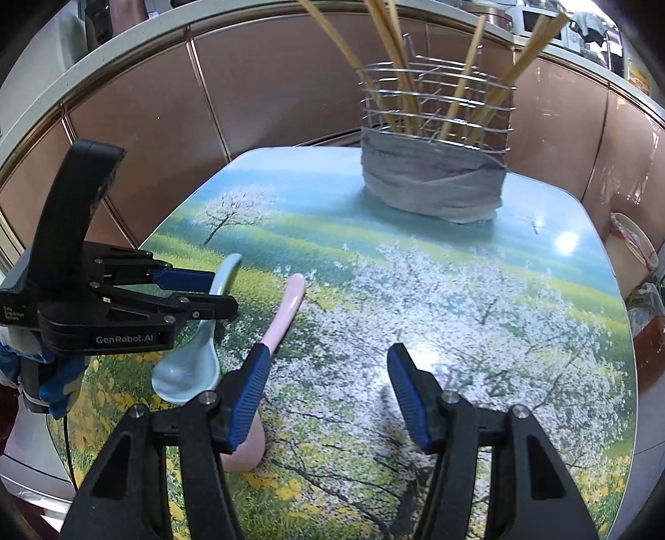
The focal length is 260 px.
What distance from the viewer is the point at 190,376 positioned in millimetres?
150

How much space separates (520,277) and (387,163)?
154 mm

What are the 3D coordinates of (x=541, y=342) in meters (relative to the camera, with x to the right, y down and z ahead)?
(0.155, 0.046, 0.134)

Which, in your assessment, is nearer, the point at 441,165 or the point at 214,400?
the point at 214,400

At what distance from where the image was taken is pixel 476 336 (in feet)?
0.494

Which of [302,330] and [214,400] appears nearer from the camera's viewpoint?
[214,400]

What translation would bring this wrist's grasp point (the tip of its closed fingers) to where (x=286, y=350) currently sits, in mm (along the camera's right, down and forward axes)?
(-30, 11, 38)

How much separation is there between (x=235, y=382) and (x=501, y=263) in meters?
0.216

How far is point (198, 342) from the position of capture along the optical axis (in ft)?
0.559

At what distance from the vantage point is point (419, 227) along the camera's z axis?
8.92 inches

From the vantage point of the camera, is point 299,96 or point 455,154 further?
point 299,96

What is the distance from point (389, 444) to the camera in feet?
0.390

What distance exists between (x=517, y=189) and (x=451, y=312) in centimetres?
23.0

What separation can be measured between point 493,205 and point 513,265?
57 millimetres

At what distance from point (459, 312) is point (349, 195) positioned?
0.176 meters

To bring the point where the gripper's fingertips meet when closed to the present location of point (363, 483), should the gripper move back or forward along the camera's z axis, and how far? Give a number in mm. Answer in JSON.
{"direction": "back", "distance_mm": 23}

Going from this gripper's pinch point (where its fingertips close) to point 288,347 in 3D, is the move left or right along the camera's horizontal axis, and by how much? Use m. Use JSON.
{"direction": "left", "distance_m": 0.029}

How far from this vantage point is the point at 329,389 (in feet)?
0.480

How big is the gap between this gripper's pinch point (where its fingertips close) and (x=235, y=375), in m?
0.054

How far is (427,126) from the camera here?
0.583ft

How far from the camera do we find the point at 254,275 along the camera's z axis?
21.7 centimetres

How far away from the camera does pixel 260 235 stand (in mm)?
252

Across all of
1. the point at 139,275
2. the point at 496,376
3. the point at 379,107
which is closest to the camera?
the point at 496,376

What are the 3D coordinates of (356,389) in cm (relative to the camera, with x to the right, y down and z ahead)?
(1.6, 6.6, 14.4)

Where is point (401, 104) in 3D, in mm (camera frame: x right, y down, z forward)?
(61, -149, 173)

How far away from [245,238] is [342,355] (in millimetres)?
163

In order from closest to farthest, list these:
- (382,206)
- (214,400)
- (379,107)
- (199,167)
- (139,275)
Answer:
(214,400), (139,275), (379,107), (382,206), (199,167)
